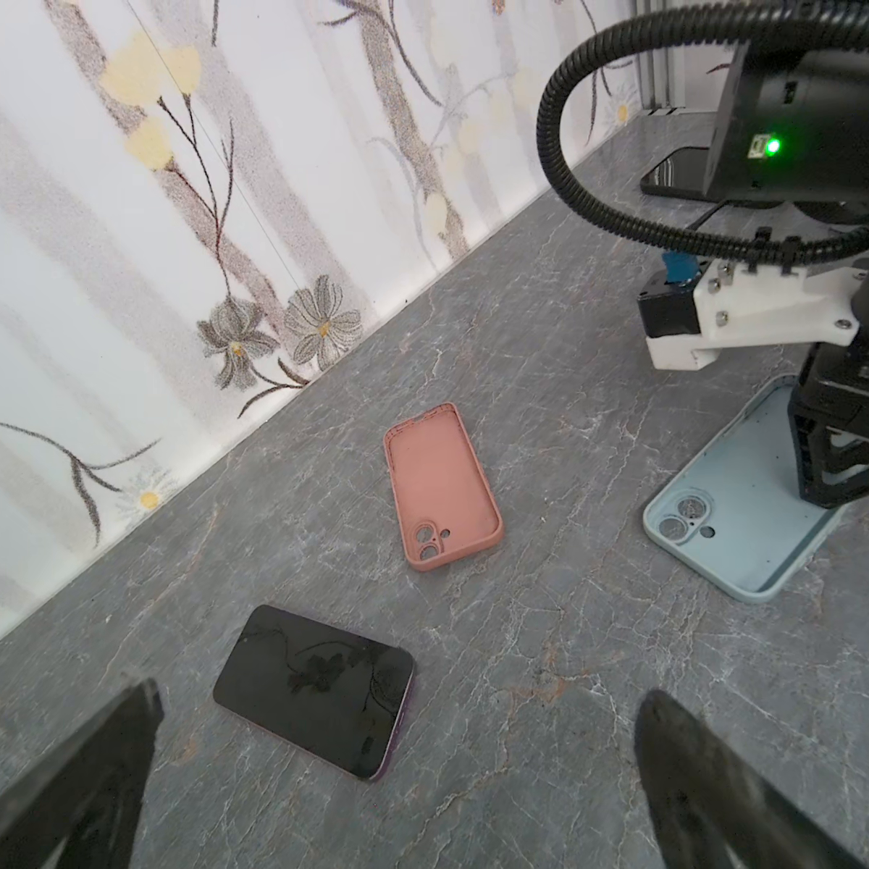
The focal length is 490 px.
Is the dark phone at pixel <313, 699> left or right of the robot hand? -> left
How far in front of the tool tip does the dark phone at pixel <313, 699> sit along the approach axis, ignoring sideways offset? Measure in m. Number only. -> 0.151
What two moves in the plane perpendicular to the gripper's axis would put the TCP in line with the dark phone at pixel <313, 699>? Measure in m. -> 0.050 left, 0.205 down
